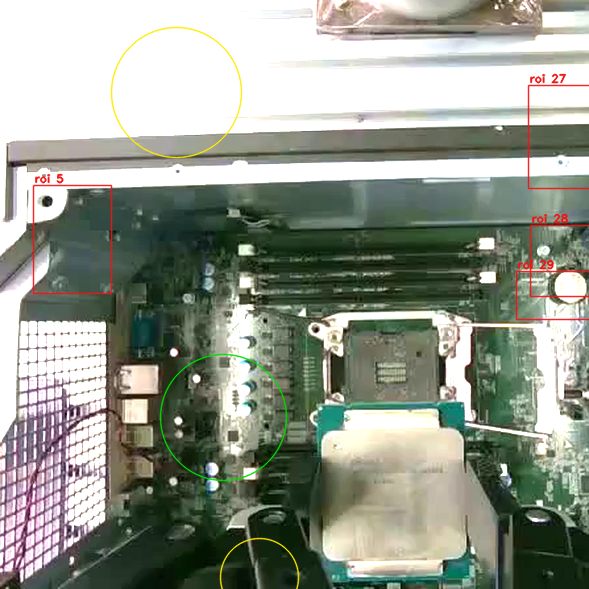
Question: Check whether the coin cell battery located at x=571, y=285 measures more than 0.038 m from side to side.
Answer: no

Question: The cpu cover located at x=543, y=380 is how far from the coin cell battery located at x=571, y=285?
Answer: Best guess: 0.062 m.

